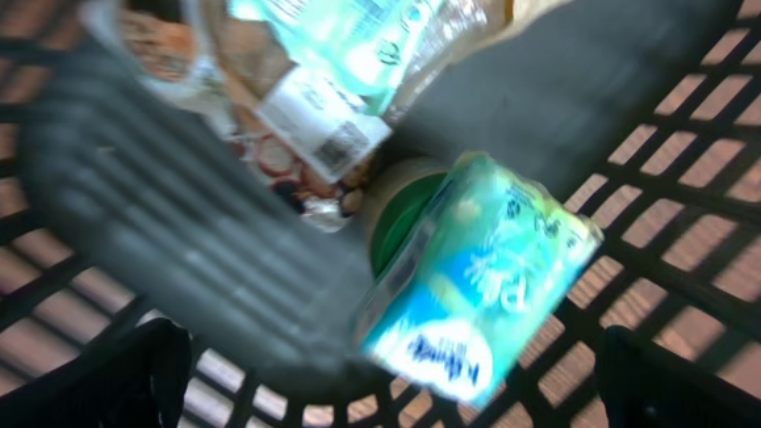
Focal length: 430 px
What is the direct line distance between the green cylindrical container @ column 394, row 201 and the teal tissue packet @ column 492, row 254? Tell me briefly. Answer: 52 mm or so.
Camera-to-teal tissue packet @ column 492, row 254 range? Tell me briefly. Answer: Somewhere near 132 mm.
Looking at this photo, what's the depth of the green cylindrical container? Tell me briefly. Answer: It's about 172 mm away.
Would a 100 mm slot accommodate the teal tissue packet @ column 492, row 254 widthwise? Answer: yes
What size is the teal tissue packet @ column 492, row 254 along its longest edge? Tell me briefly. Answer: Roughly 76 mm at its longest.
